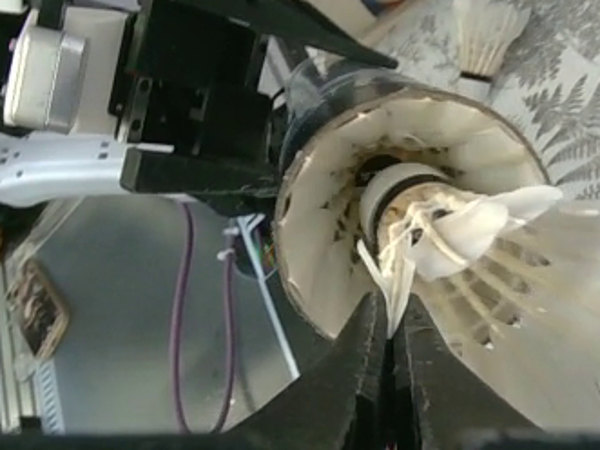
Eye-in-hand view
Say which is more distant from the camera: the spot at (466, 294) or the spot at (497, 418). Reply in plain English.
Farther: the spot at (466, 294)
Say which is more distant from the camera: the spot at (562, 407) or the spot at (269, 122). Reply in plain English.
Farther: the spot at (269, 122)
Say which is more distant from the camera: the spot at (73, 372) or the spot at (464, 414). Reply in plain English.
Farther: the spot at (73, 372)
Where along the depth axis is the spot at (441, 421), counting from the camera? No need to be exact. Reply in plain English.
It's roughly 78 millimeters from the lens.
